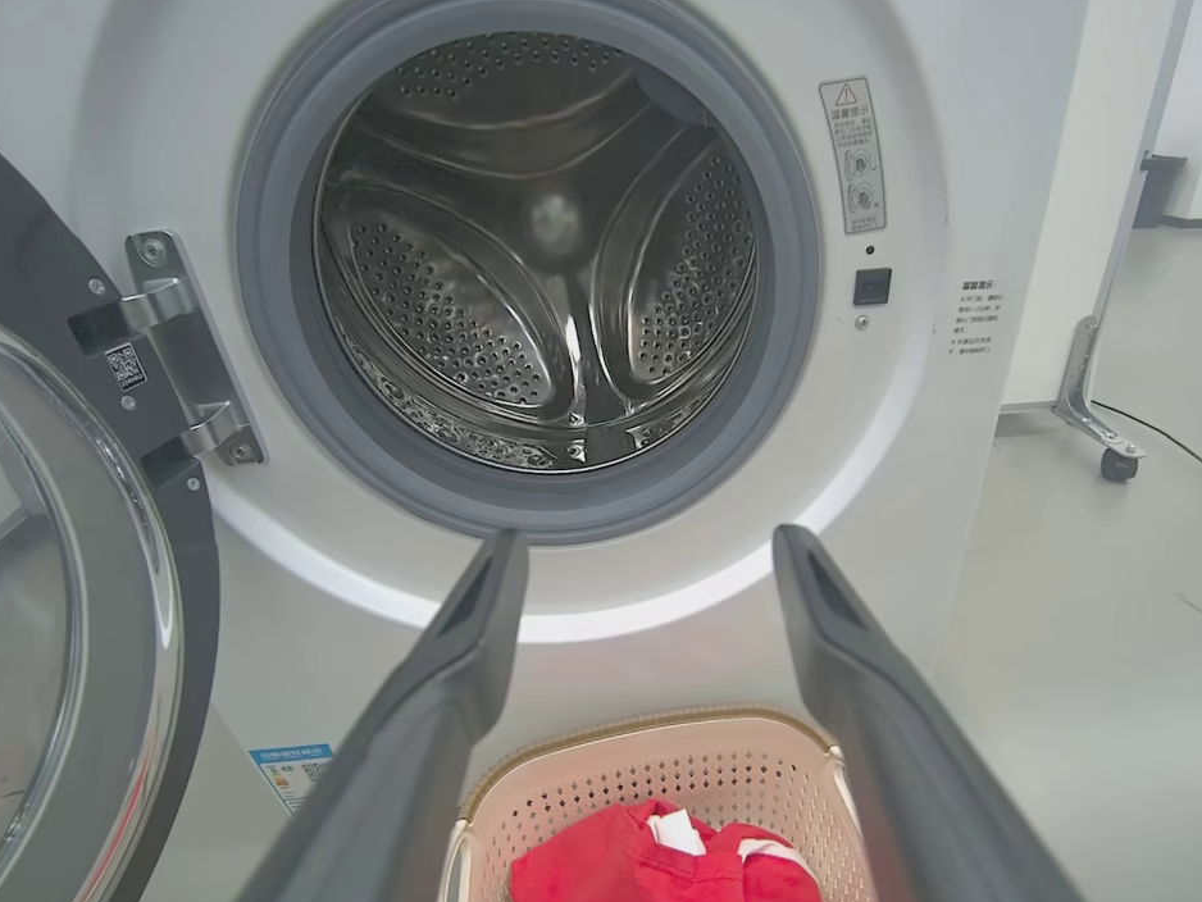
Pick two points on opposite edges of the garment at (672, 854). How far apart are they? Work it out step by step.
True size ≈ 19.7 cm
Opposite edges: (524, 854), (797, 854)
Size in pixels = 797 - 524 = 273 px
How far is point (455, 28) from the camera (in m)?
0.279
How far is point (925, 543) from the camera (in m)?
0.443
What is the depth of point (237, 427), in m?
0.361
